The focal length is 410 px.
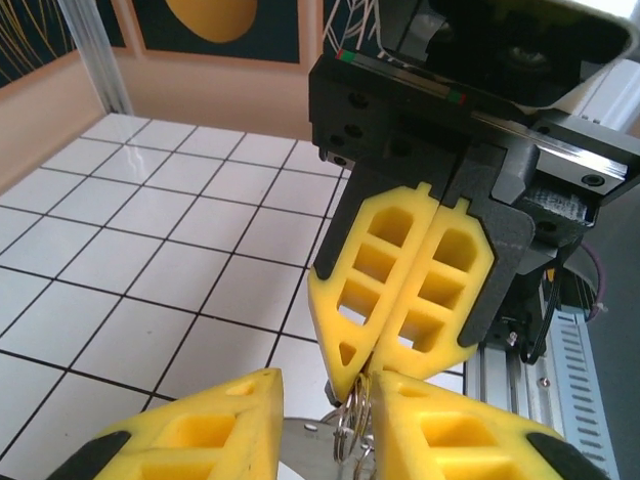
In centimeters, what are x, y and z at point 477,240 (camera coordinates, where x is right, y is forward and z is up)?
(4.3, 11.1, 0.0)

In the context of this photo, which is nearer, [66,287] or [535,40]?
[535,40]

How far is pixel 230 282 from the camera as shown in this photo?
501 mm

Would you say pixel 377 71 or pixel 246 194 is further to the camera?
pixel 246 194

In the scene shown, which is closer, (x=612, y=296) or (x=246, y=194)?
(x=612, y=296)

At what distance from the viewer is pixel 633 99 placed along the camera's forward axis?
34.5 centimetres

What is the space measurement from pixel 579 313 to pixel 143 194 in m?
0.61

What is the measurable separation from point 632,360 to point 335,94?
474 millimetres

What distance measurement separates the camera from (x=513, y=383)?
407 millimetres

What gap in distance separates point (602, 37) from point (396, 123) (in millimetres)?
58

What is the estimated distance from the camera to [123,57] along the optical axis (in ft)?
2.61

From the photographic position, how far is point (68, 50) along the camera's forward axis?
746 millimetres

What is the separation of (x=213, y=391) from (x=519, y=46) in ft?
0.32

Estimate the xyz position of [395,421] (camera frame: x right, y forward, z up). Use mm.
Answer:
(13, 68, -31)

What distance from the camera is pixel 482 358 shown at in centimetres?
42.6

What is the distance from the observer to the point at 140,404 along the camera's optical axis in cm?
39.2

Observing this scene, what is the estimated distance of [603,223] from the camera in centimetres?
57.3
